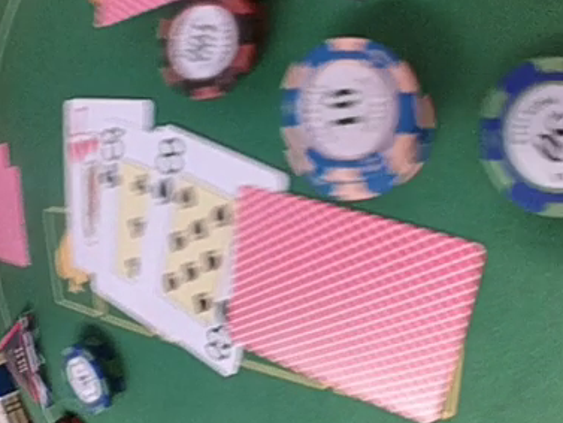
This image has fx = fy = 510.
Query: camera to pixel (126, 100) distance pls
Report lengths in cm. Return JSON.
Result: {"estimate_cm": 21.3}
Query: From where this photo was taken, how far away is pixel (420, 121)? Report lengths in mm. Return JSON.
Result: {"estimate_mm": 132}
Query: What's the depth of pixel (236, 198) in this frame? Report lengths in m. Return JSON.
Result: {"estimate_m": 0.185}
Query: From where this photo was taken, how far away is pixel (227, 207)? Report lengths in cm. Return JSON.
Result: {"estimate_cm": 18.8}
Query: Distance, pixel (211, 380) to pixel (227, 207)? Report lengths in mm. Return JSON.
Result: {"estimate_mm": 79}
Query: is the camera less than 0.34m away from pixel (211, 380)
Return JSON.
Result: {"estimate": true}
